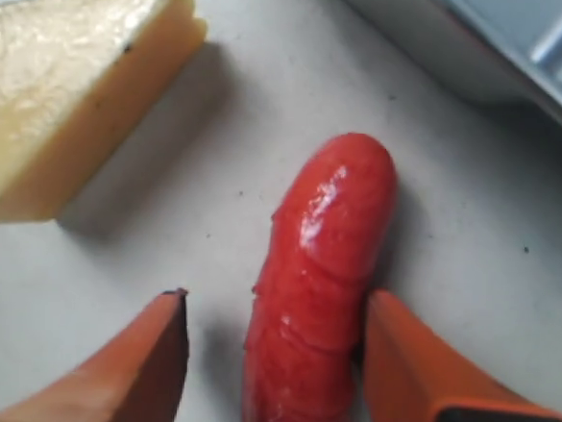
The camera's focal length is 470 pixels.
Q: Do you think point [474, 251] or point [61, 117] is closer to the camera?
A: That's point [61, 117].
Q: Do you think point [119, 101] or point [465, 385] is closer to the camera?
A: That's point [465, 385].
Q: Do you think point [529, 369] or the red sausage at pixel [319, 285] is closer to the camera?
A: That's the red sausage at pixel [319, 285].
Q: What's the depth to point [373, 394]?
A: Maybe 4.3 inches.
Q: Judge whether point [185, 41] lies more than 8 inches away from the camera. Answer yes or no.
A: no
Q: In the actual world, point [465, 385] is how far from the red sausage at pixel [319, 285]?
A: Just about 1.5 inches.
